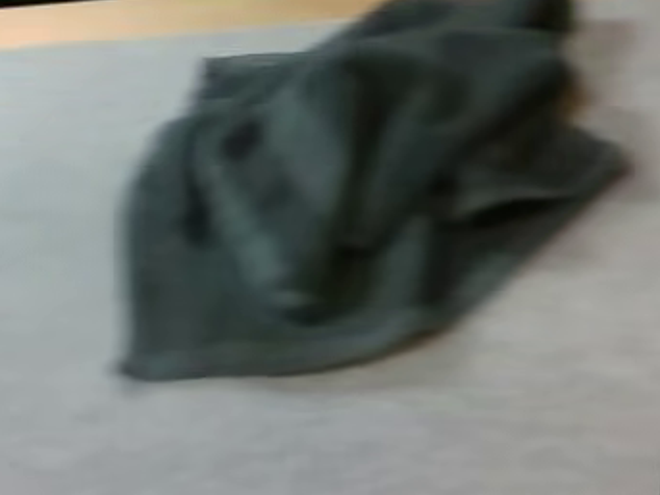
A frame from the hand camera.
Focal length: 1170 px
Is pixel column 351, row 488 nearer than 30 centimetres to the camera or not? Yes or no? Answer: no
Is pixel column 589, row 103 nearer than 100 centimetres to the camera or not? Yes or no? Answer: yes
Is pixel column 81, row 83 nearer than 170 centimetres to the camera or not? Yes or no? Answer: yes
